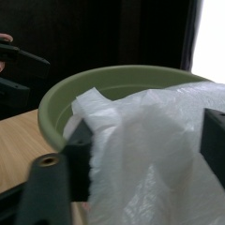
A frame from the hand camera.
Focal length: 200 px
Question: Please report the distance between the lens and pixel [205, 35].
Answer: 163.6 centimetres

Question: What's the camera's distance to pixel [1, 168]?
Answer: 41.3 centimetres

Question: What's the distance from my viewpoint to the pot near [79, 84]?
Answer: 27.7 centimetres

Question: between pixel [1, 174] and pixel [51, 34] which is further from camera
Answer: pixel [51, 34]

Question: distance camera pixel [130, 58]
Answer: 165.0 centimetres

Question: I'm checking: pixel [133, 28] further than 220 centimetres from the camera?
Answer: no

